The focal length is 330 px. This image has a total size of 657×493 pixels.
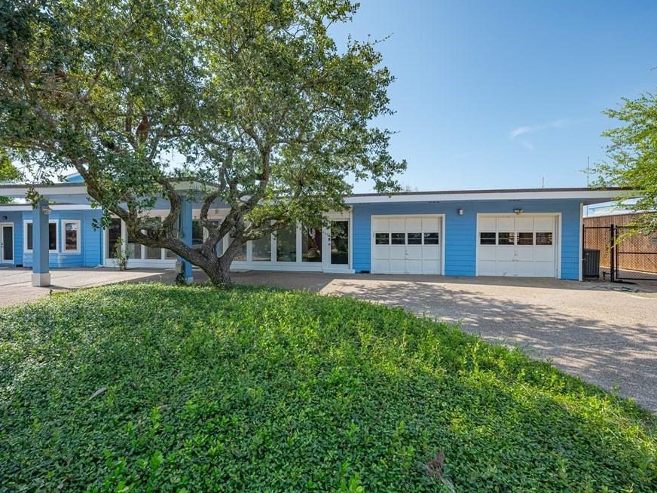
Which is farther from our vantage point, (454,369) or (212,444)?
(454,369)

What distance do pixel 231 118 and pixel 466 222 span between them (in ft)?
30.3

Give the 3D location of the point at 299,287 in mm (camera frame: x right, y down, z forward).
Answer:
(-839, 1127, 9001)

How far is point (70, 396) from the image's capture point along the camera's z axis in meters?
2.52

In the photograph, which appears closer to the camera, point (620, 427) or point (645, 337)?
point (620, 427)

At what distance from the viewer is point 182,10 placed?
611cm

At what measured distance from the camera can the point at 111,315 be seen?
424 cm

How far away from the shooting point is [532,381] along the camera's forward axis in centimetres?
333

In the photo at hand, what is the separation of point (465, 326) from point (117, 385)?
16.4 ft

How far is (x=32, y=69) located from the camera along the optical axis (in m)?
4.12

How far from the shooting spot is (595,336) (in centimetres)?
523

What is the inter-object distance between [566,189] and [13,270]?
20138 mm

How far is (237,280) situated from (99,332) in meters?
6.57

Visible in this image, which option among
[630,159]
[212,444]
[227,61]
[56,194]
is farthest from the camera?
[630,159]

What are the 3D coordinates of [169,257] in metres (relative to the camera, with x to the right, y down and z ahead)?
(-7.03, 0.47, 13.92)

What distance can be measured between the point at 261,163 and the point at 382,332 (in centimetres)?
460

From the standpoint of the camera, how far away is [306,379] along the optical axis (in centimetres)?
288

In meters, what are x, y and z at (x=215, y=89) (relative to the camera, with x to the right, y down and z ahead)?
(-2.17, -3.01, 6.06)

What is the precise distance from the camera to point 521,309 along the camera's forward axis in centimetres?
705

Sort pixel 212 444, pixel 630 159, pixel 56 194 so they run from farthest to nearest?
pixel 630 159, pixel 56 194, pixel 212 444

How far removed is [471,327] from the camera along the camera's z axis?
5.53 m

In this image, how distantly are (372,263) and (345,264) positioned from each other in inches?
42.0

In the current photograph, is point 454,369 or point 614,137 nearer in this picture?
point 454,369
